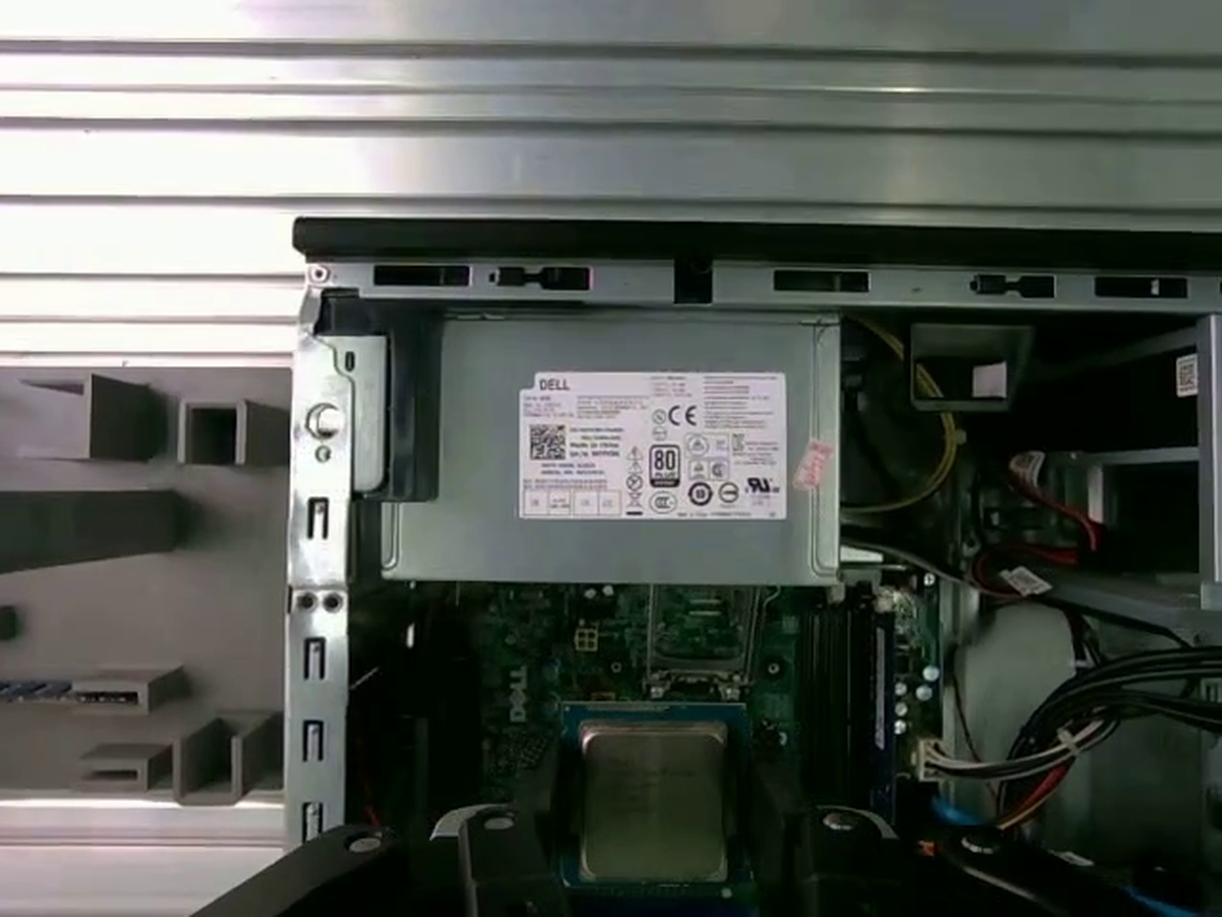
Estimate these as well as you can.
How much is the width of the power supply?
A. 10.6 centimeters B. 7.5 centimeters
A.
